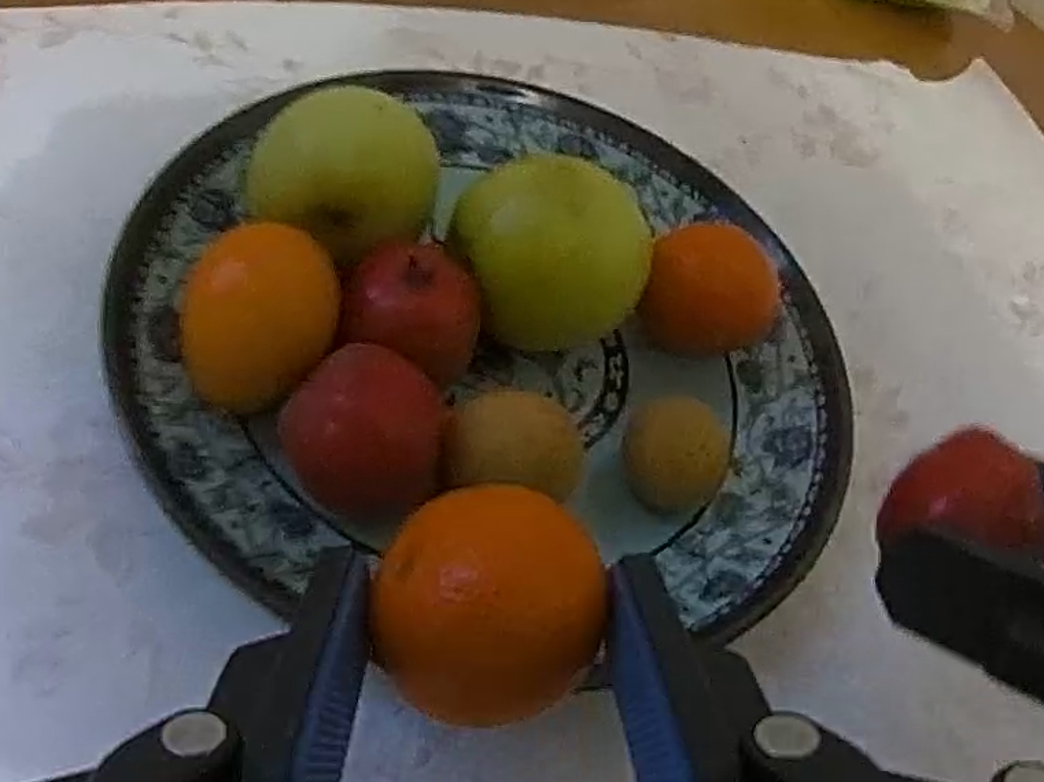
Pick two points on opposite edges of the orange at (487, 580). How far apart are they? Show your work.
Physical size ≈ 3.4 cm
Endpoints: (487, 484), (487, 727)
Apparent size = 727 - 484 = 243 px
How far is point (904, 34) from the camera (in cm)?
42.7
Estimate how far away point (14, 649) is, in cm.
13.4
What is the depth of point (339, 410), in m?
0.14
